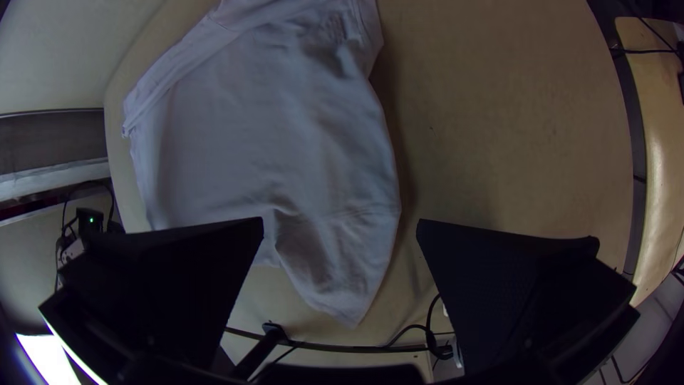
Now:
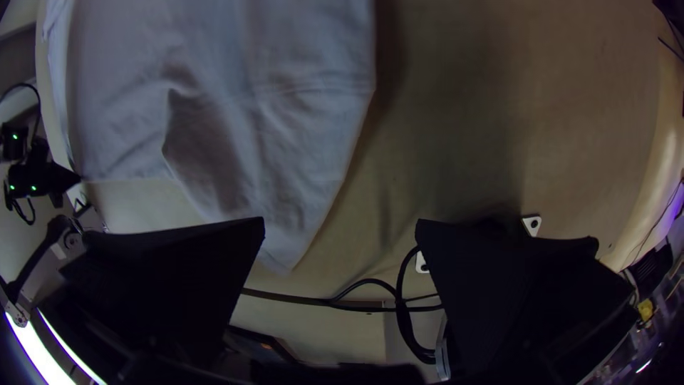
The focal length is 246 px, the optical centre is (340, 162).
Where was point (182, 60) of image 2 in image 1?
[283, 192]
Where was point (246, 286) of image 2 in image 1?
[320, 342]
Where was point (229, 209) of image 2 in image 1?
[319, 282]
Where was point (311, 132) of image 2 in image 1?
[369, 236]
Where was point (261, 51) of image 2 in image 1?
[337, 192]
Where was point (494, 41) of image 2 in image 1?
[466, 167]
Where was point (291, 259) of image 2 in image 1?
[358, 315]
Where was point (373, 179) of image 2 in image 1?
[407, 258]
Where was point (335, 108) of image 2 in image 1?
[381, 222]
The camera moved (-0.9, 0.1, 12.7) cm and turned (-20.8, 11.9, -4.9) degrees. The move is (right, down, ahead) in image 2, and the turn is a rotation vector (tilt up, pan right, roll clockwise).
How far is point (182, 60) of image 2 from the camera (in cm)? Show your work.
Match in image 1: (283, 192)
Lens distortion: too large to triangulate
Estimated depth ≈ 14.6 cm
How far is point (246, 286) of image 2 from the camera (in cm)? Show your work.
Match in image 1: (320, 342)
Lens distortion: too large to triangulate
Estimated depth ≈ 26.8 cm
